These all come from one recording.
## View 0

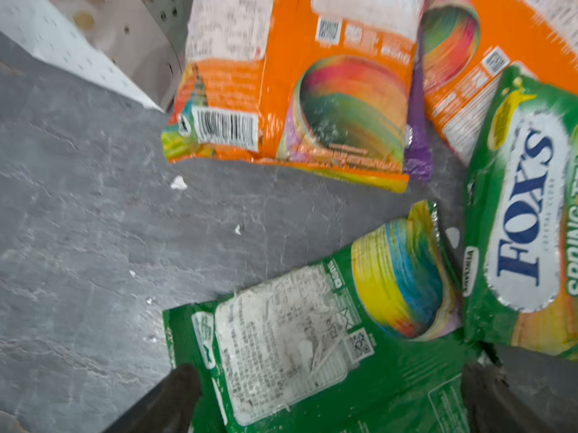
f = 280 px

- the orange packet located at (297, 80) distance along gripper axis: 0.090 metres
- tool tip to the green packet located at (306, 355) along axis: 0.034 metres
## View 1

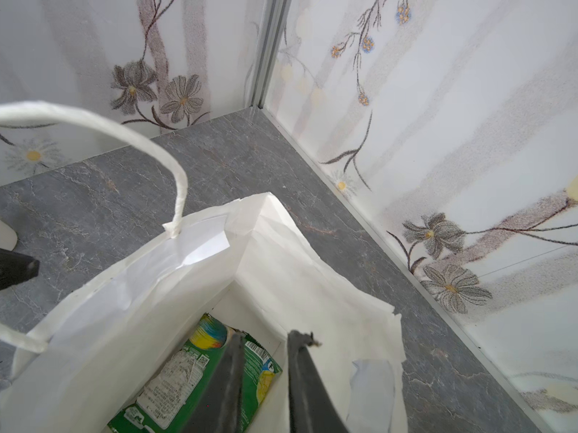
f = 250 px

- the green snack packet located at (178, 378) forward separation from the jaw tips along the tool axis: 0.110 metres
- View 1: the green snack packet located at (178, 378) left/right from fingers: left 0.097 metres
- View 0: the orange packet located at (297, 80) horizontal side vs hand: left
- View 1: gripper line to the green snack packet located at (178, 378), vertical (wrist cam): down 0.206 metres
